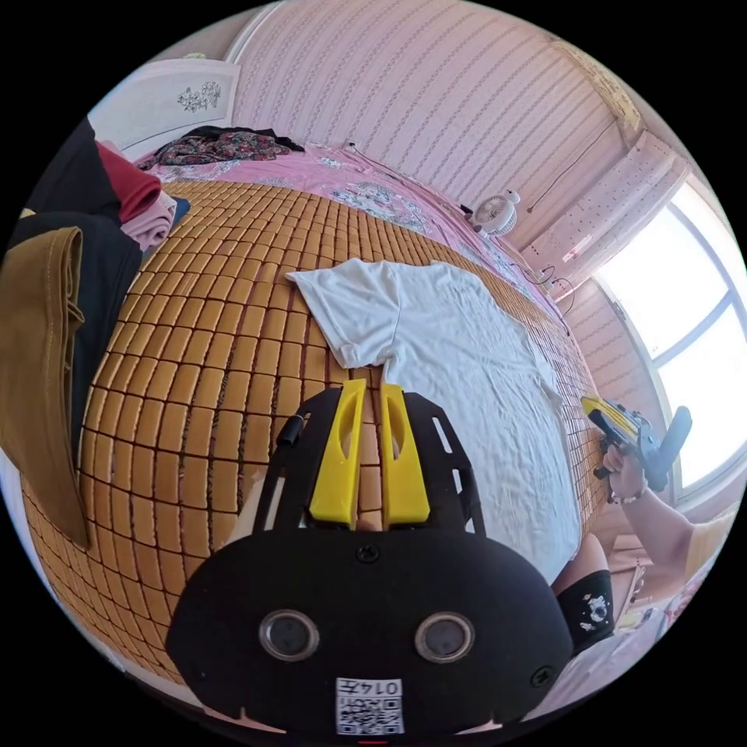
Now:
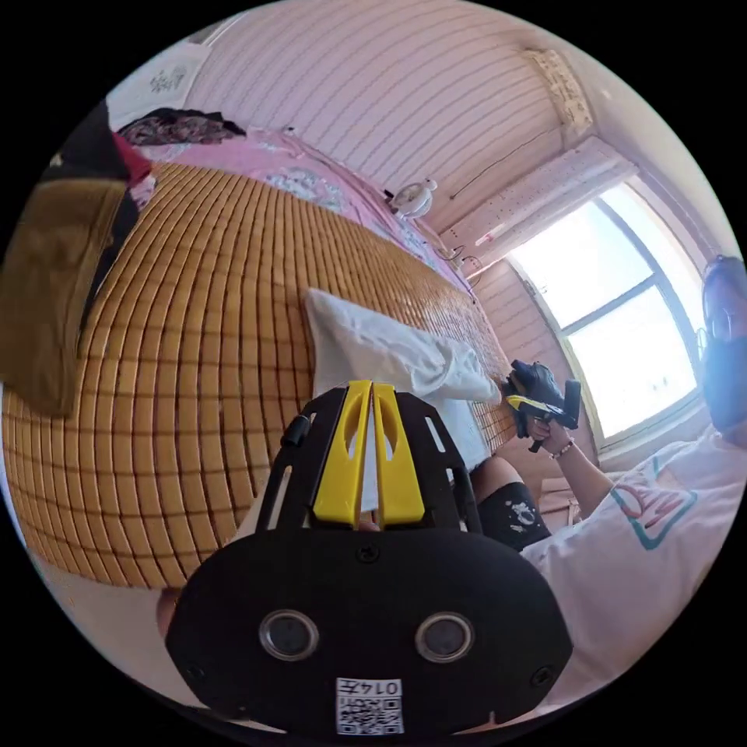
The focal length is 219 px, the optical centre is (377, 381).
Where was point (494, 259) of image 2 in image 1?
[582, 279]
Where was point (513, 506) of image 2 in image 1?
[591, 601]
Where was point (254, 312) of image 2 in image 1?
hidden
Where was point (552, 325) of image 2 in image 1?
[643, 356]
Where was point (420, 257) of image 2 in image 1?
[514, 283]
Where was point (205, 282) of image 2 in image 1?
[246, 355]
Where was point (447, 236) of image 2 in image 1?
[528, 253]
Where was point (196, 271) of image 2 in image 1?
[232, 336]
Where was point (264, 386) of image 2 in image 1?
hidden
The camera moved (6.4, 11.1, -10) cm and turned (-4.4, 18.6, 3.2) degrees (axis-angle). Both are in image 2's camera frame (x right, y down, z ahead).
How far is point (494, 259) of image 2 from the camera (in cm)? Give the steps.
Match in image 1: (582, 279)
Lens distortion: too large to triangulate
Depth ≈ 162.5 cm
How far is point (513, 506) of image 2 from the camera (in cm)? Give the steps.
Match in image 1: (591, 601)
Lens distortion: too large to triangulate
Depth ≈ 42.0 cm
